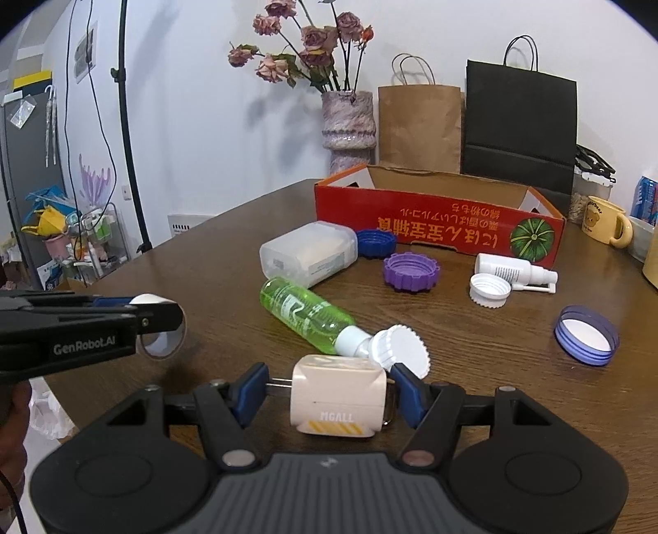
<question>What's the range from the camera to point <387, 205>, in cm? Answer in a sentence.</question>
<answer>Point <387, 205> is at a depth of 36.7 cm.</answer>
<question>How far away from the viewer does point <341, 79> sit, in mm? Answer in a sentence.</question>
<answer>The estimated depth of point <341, 79> from the camera is 668 mm.</answer>
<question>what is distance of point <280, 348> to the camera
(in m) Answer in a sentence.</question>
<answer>Looking through the camera, point <280, 348> is about 0.228 m away.</answer>
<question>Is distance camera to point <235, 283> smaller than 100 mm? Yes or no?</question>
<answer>No.</answer>
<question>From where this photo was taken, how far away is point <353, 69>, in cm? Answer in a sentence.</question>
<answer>The distance between the lens and point <353, 69> is 64.7 cm.</answer>
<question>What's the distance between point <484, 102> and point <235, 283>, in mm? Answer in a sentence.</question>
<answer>A string stretched from point <484, 102> to point <235, 283> would measure 603 mm.</answer>
